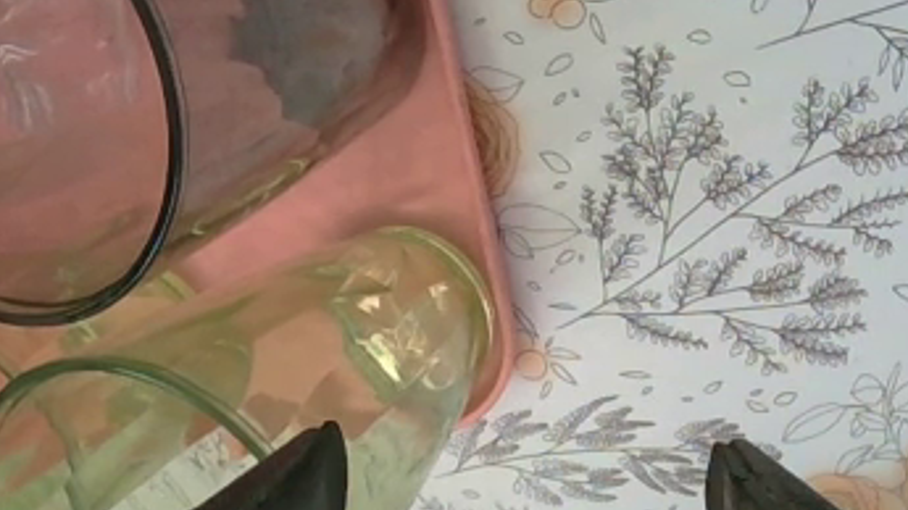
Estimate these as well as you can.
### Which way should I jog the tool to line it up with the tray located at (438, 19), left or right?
Left

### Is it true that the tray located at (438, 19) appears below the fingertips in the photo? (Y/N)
N

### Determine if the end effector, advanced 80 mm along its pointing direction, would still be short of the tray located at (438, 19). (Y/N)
Y

